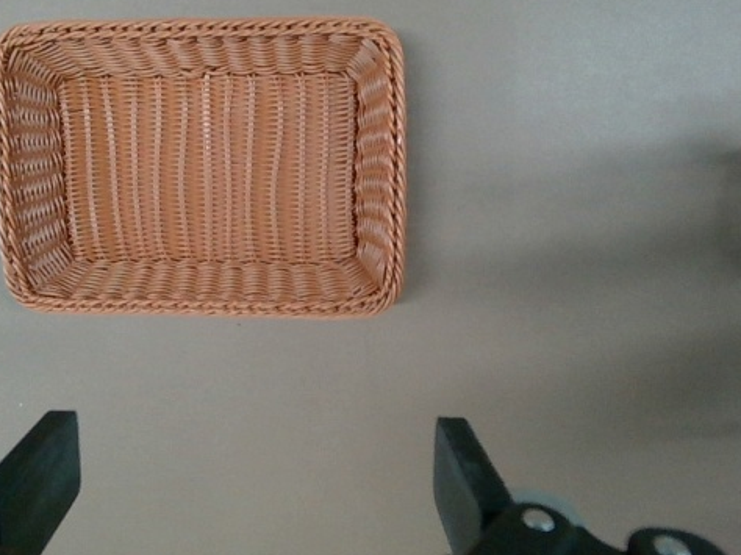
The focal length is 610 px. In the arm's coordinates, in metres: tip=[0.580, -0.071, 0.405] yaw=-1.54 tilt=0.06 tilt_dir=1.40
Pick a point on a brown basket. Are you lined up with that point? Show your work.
Brown basket: pixel (194, 166)
Going straight down, the gripper lands at: (310, 254)
Error right in the image ≈ -0.104 m
Error up in the image ≈ 0.084 m
Image right, in the arm's axes = (cos(yaw), sin(yaw)) = (cos(-1.54), sin(-1.54)) = (0.031, -1.000)
Image up, in the arm's axes = (-sin(yaw), cos(yaw)) = (1.000, 0.031)
Move = error right · image right + error up · image up = -0.104 · (0.031, -1.000) + 0.084 · (1.000, 0.031) = (0.081, 0.107) m
Goal = tip + move = (0.580, -0.071) + (0.081, 0.107) = (0.661, 0.036) m
Distance to move = √(0.081² + 0.107²) = 0.134 m
Lined up (within 0.02 m)? 0.134 ≥ 0.02, so no
